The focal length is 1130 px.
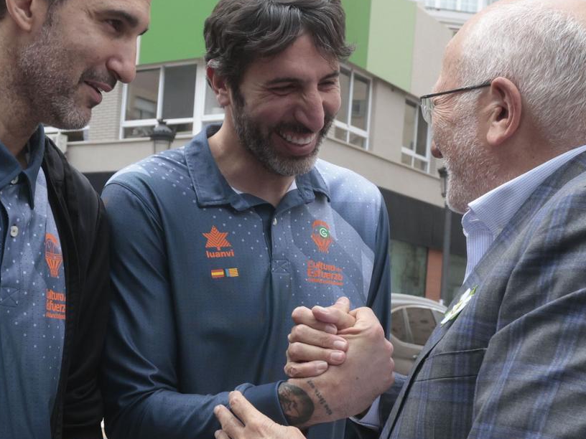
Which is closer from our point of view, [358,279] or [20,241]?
[20,241]

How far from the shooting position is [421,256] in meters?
30.9

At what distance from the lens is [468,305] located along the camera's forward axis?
178 cm

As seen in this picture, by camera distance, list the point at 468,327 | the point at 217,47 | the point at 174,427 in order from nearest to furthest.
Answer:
1. the point at 468,327
2. the point at 174,427
3. the point at 217,47

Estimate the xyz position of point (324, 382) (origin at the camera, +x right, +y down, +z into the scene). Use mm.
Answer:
(57, 298, 2052)

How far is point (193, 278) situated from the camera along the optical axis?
230 cm

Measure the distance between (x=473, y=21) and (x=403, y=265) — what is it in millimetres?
28022

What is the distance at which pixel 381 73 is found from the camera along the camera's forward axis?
28.3 meters

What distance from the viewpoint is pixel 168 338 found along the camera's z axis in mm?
2278

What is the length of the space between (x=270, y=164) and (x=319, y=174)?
251 mm

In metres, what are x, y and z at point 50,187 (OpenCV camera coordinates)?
(-0.44, -0.06, 2.09)

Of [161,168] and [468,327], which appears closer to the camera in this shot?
[468,327]

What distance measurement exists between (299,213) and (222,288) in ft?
0.98

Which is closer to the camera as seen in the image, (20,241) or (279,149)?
(20,241)

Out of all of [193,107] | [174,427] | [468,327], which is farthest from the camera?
[193,107]

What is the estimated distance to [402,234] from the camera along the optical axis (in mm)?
29473

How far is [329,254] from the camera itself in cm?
252

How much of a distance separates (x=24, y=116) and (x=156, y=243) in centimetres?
46

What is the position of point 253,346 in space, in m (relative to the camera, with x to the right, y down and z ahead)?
(-0.08, 0.26, 2.33)

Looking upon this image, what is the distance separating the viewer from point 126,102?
1107 inches

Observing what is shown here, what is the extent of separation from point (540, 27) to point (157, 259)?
0.89m

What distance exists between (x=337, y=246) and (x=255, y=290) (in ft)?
0.94

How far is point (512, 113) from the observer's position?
1.91 m
